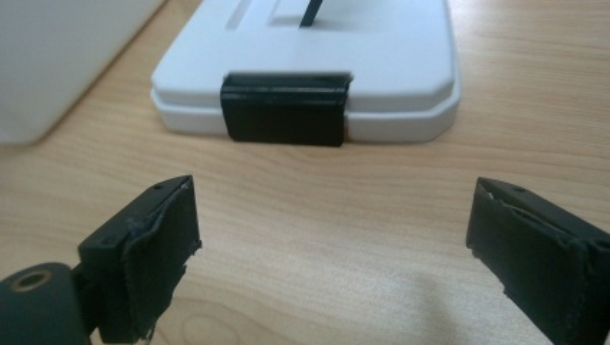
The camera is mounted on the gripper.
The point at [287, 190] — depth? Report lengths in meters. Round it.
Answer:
0.16
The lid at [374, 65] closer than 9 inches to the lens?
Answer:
Yes.
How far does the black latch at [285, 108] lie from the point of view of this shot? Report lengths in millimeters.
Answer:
165
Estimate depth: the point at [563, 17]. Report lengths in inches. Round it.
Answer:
8
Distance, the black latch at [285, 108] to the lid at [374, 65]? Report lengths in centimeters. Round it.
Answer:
5
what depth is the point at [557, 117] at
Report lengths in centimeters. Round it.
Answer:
17
